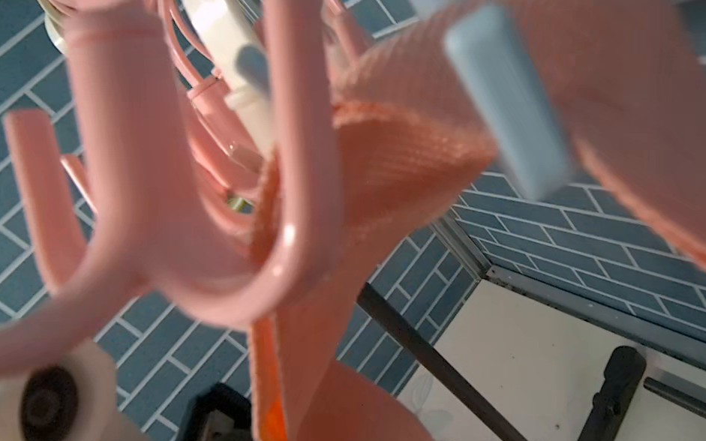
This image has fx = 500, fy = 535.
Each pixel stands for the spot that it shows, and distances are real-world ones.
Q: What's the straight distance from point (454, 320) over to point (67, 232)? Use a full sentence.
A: From point (454, 320) to point (67, 232) it is 74.5 cm.
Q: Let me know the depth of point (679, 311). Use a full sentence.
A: The distance from the camera to point (679, 311) is 49.9 cm.
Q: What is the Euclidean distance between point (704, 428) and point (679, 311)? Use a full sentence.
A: The distance from point (704, 428) to point (679, 311) is 10.5 cm.
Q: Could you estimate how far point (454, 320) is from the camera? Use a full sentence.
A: The estimated depth of point (454, 320) from the camera is 80.5 cm.
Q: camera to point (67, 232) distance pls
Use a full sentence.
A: The range from the camera to point (67, 232) is 10.8 cm.
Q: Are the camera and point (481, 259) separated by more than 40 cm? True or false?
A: True
